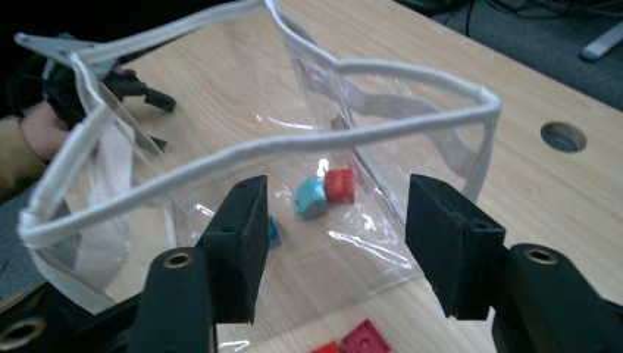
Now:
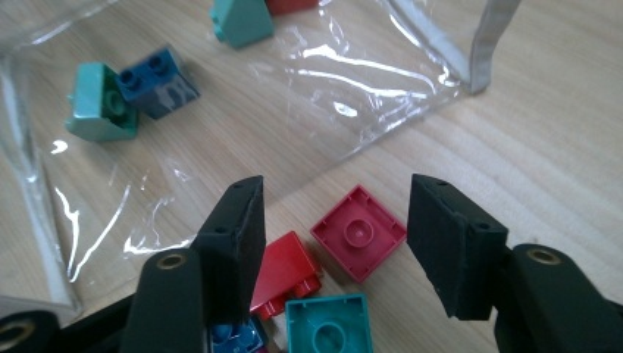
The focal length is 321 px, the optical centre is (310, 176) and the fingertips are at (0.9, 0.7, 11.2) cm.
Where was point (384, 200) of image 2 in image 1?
[380, 328]
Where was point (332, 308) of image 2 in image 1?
out of view
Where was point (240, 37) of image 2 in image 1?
[309, 212]
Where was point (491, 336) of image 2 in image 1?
out of view
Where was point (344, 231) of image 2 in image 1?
[358, 343]
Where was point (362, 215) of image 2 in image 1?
[368, 335]
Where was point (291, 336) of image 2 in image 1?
out of view
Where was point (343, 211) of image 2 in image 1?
[358, 331]
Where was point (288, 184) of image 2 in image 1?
[328, 309]
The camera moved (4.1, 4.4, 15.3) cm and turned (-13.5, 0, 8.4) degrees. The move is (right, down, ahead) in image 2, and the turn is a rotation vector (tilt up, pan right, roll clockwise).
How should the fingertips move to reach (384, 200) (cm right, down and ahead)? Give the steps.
Match in image 1: (380, 328)
Lens distortion: small
Corrected for the turn = (380, 328) rotated by (13.5, 0, -8.4) degrees = (389, 233)
Shift in y = 233 - 200 = 33 px
Pixels from centre = 233 - 176 = 57 px
Depth = (focal length * move down - pixels from centre * move ahead) / shift = (321 * 4.4 - 57 * 15.3) / 33 = (1412.4 - 872.1) / 33 = 540.3 / 33 = 16.4 cm
Right of the camera = (x - centre x) * depth / focal length = (384 - 310) * 16.4 / 321 = 3.8 cm
Down from the camera = (y - centre y) * depth / focal length = (200 - 176) * 16.4 / 321 = 1.2 cm
Offset = (right, down, depth) - fingertips = (3.8, 1.2, 16.4) - (0.9, 0.7, 11.2) = (2.9, 0.5, 5.2) cm
If I closed now, would that point be between the fingertips? no
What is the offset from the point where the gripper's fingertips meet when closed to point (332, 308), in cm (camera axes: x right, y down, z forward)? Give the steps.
Match in image 1: out of view, so can't triangulate
Depth ~ 12.7 cm
Right of the camera = (x - centre x) * depth / focal length = (332 - 310) * 12.7 / 321 = 0.9 cm
Down from the camera = (y - centre y) * depth / focal length = (308 - 176) * 12.7 / 321 = 5.2 cm
Offset = (right, down, depth) - fingertips = (0.9, 5.2, 12.7) - (0.9, 0.7, 11.2) = (0.0, 4.5, 1.5) cm
If I closed now, would that point be between the fingertips? no
